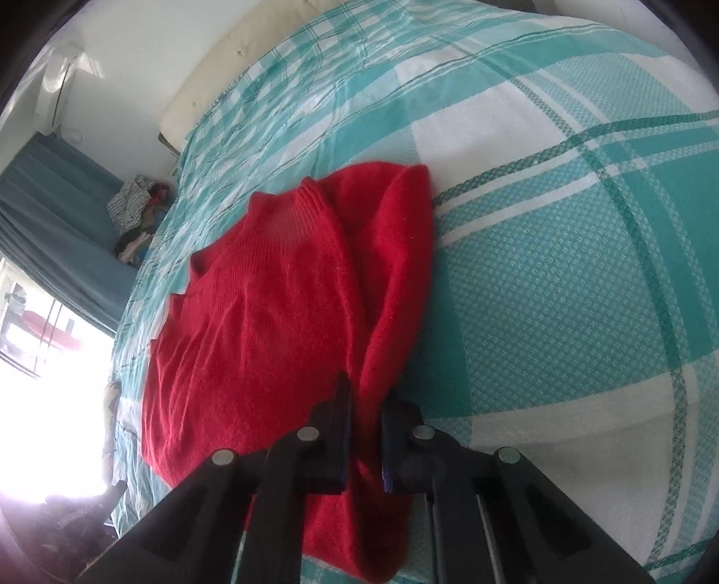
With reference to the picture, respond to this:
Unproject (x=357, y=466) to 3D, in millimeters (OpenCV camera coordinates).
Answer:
(-2, 54, 84)

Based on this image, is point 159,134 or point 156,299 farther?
point 159,134

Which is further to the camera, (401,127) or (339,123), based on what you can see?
(339,123)

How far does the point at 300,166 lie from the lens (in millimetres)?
243

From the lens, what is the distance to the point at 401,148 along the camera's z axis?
0.480 ft

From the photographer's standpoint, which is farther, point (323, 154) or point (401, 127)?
point (323, 154)

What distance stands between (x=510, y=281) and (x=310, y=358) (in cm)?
8.8

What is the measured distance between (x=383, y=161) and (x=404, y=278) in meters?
0.085

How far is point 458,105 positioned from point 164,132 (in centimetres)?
199.1

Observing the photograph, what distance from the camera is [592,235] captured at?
68 mm

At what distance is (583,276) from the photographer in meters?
0.069

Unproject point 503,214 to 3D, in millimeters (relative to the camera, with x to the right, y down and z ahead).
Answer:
(55, -37, 94)

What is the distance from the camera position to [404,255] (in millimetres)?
105

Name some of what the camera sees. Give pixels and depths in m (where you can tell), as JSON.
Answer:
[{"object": "sweater", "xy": [279, 306], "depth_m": 0.146}, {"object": "bright window", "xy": [40, 373]}]

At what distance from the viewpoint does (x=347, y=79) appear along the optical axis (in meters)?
0.312

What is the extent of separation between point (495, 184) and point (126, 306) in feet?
4.724

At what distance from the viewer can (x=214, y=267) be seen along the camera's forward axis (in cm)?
24.4

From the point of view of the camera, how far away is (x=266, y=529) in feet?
0.140
